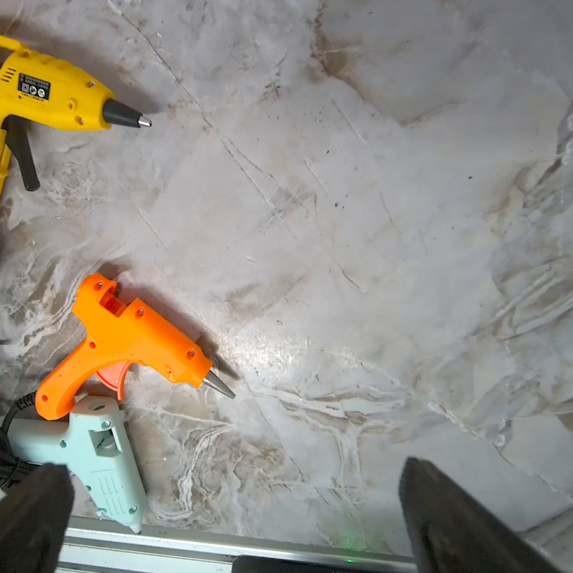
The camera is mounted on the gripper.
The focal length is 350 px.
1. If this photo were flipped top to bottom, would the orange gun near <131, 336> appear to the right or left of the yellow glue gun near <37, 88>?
right
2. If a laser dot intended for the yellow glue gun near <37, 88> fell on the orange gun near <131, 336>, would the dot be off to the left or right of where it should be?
right
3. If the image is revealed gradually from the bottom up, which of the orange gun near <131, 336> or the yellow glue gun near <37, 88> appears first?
the orange gun
